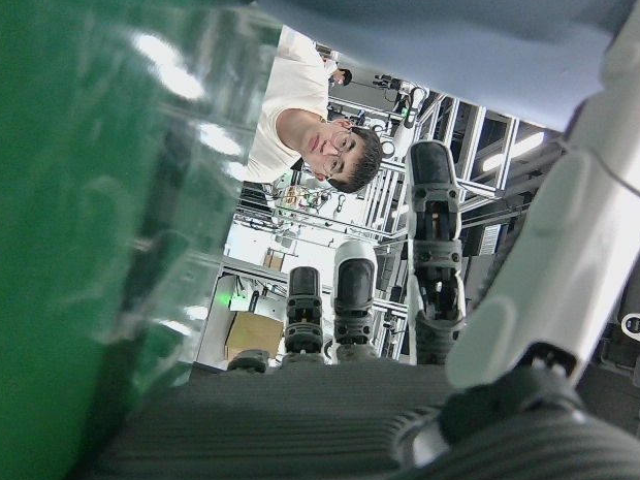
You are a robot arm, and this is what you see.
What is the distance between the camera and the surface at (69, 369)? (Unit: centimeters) 8.7 cm
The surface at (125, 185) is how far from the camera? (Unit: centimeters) 9.0 cm
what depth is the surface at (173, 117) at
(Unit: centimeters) 10.5 cm
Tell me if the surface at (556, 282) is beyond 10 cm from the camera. no
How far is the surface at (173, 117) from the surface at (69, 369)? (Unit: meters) 0.055 m
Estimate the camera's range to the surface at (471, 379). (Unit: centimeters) 7.1 cm
